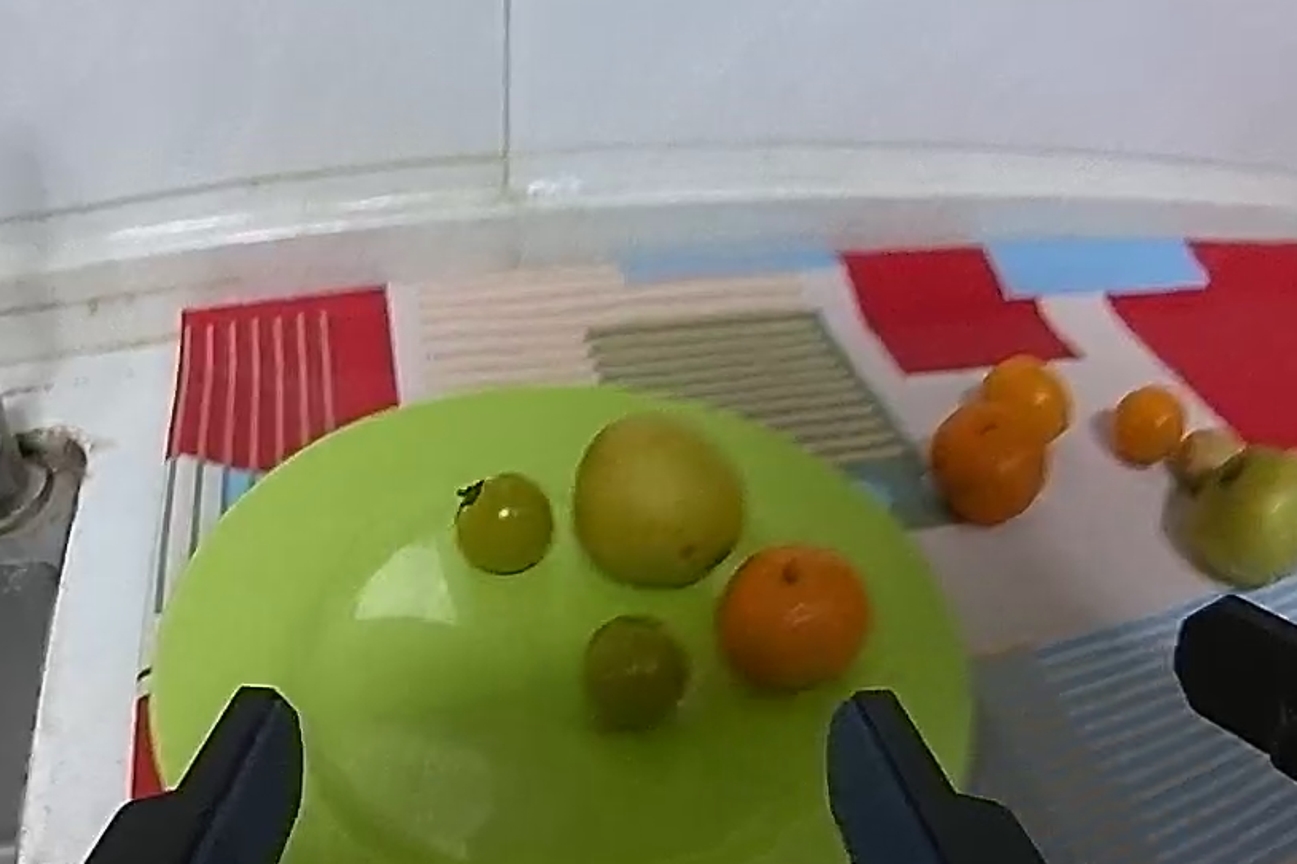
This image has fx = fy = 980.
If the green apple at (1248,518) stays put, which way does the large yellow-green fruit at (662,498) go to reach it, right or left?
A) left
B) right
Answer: B
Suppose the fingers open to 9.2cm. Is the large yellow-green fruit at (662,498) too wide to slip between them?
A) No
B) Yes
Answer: A
